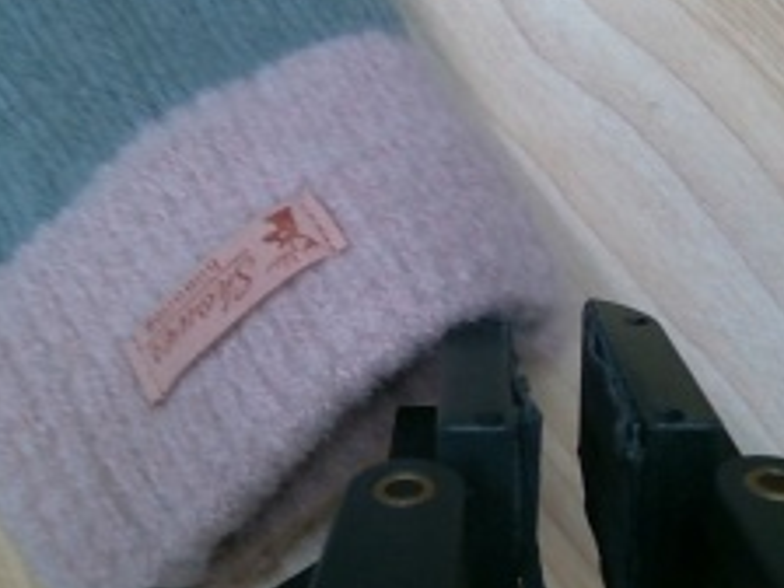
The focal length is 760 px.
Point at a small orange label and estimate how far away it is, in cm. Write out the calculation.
Location: (295, 236)
Edges: (136, 370), (326, 210)
Span in pixels = sqrt((326 - 136)^2 + (370 - 210)^2) = 248 px
Actual span ≈ 3.1 cm
Distance = focal length * actual span / span in pixels = 760 * 3.1 / 248 = 9.5 cm
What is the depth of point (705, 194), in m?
0.14
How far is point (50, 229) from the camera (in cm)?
10.5
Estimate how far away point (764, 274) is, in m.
0.14
